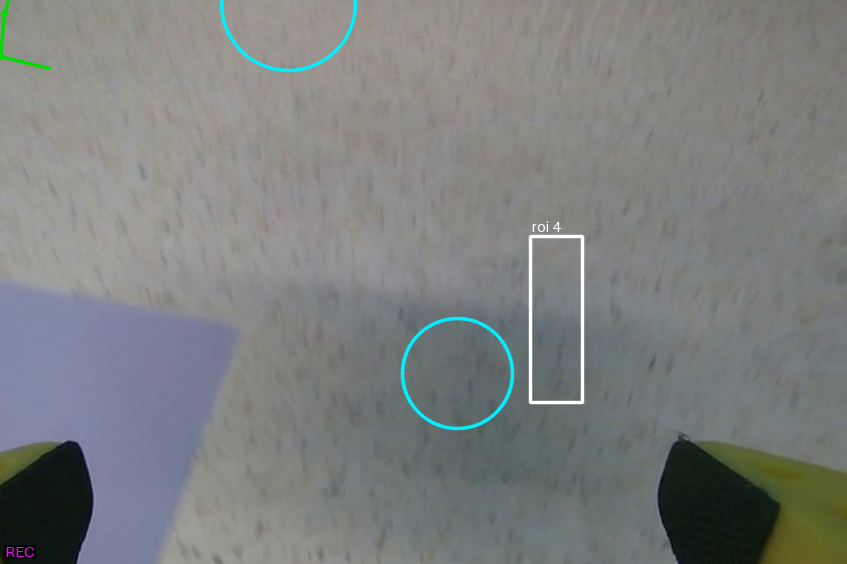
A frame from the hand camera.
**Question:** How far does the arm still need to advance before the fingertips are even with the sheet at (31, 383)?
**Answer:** 4.3 inches.

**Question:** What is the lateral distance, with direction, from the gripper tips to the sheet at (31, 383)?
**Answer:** Left by 5.1 inches.

